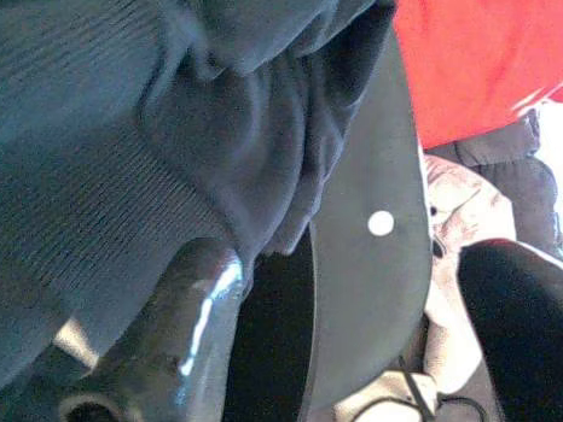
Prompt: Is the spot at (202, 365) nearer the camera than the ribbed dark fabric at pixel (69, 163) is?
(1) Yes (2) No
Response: (1)

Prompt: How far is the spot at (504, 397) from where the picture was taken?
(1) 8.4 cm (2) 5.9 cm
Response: (1)

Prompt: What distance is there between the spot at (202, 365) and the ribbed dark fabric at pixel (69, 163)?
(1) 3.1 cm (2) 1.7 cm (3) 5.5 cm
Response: (3)

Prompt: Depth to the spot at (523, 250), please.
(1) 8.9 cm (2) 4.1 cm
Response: (1)

